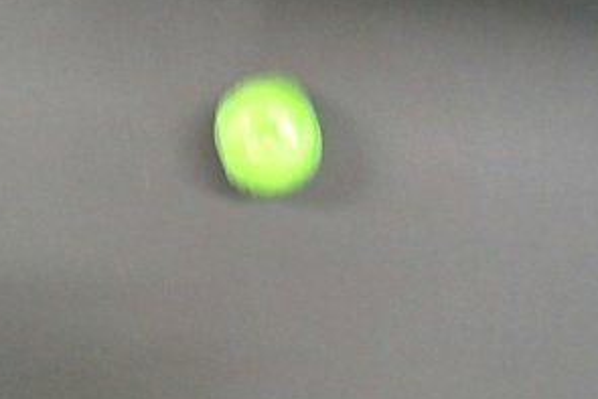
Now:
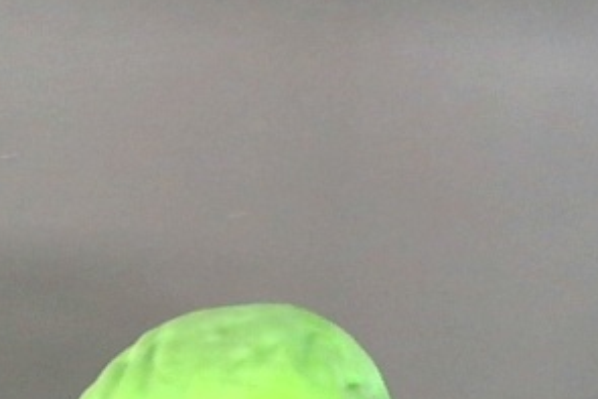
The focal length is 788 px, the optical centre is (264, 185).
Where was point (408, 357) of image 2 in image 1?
out of view
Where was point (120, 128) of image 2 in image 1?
[12, 174]
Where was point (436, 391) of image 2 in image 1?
out of view
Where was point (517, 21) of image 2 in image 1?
[403, 102]
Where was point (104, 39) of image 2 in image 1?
[3, 86]
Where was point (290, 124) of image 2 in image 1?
[180, 183]
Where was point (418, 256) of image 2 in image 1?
[295, 321]
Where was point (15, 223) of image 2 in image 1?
out of view
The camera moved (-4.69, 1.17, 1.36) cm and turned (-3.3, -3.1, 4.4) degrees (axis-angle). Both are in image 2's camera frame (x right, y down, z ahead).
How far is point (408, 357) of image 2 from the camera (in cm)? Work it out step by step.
In image 1: out of view, so can't triangulate
Estimated depth ≈ 54.1 cm
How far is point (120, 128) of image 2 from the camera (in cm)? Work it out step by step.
In image 1: (12, 174)
Lens distortion: small
Without the rotation = (12, 174) rotated by (3.3, 3.1, -4.4) degrees = (56, 147)
Shift in x = 56 - 120 = -64 px
Pixels from centre = 56 - 264 = -208 px
Depth = (focal length · move right - pixels from centre · move ahead) / shift = (788 · (-4.69) - (-208) · 1.36) / (-64) = (-3695.72 - (-282.88)) / (-64) = -3412.84 / (-64) = 53.3 cm
